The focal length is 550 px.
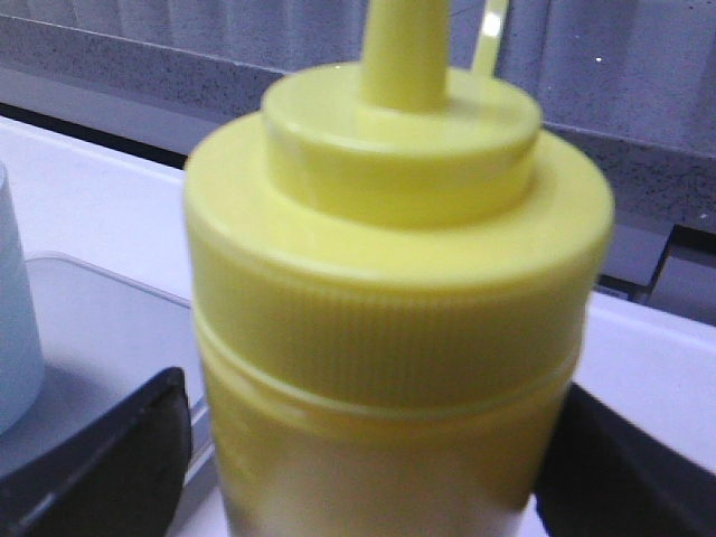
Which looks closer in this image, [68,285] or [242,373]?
[242,373]

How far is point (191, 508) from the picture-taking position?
0.676ft

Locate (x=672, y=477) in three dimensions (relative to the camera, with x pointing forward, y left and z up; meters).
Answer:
(0.072, -0.041, -0.029)

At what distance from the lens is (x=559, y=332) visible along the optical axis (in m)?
0.077

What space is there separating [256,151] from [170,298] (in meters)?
0.186

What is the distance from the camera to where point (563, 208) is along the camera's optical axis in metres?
0.081

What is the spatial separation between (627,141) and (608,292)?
0.100 meters

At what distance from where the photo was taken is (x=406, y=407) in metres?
0.065

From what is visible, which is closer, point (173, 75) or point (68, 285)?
point (68, 285)

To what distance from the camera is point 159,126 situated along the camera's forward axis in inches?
16.89

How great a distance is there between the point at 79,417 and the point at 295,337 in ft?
0.540

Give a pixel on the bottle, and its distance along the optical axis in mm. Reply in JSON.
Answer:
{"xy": [392, 291], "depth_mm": 58}

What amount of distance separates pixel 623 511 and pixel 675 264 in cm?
28.1

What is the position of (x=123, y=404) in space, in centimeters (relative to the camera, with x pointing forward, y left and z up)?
(9.7, 4.0, -2.6)

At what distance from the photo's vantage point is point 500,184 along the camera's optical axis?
0.217 feet

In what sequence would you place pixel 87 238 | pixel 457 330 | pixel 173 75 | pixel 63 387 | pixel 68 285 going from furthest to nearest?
pixel 173 75, pixel 87 238, pixel 68 285, pixel 63 387, pixel 457 330

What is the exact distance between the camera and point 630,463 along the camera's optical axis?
0.075m

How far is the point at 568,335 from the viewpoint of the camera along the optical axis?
0.269ft
